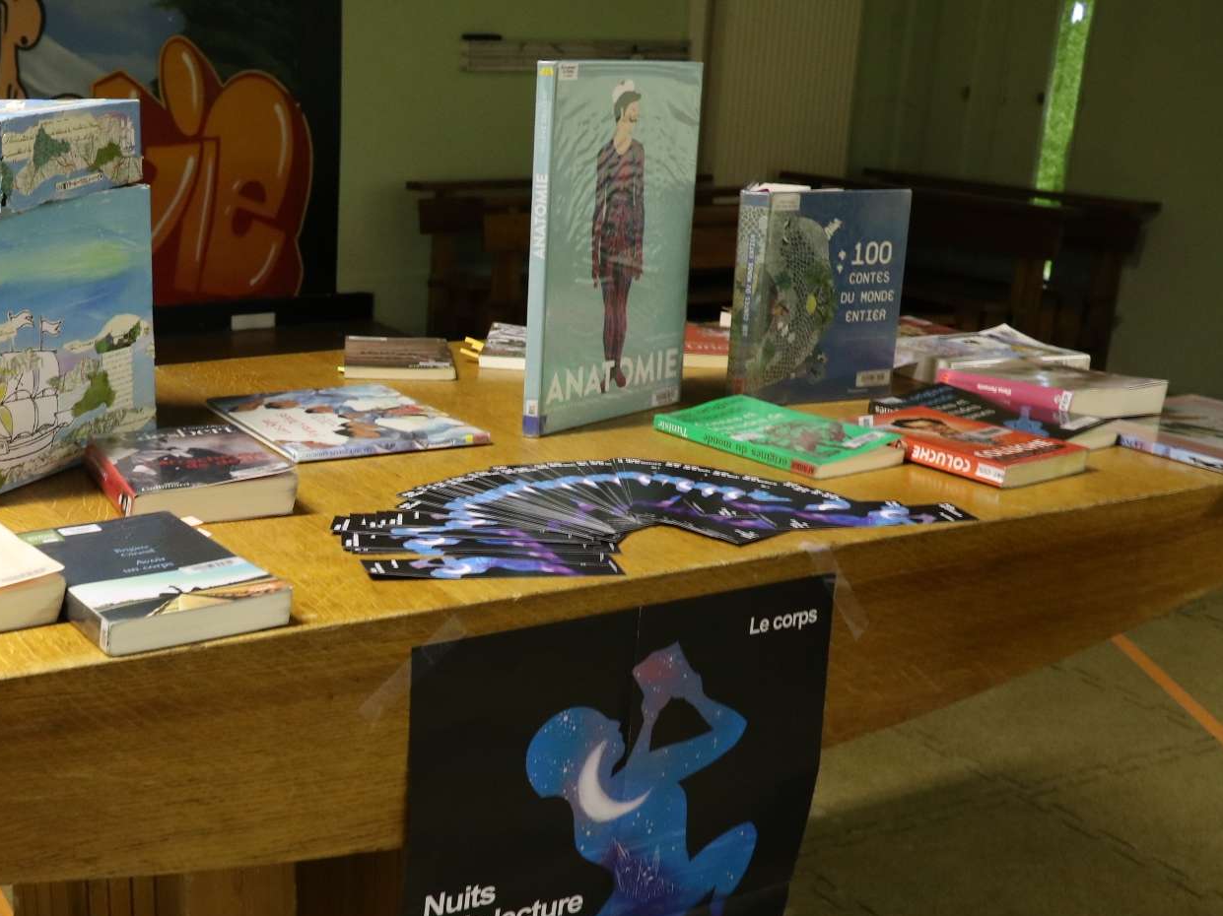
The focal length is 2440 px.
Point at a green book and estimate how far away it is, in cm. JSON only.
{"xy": [783, 437], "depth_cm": 193.2}
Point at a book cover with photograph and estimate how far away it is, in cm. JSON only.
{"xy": [343, 424], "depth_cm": 199.6}
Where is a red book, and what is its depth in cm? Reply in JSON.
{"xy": [981, 448], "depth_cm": 189.5}
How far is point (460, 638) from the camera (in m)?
1.63
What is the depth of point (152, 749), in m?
1.56
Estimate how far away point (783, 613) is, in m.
1.75
